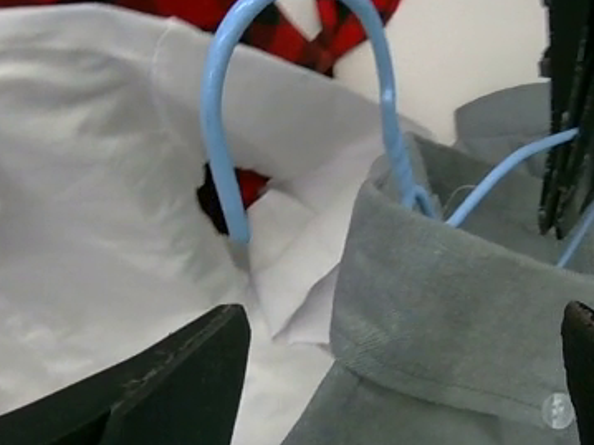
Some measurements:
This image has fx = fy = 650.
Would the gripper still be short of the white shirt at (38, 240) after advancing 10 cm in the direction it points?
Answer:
yes
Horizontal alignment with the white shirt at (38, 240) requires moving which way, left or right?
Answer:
left
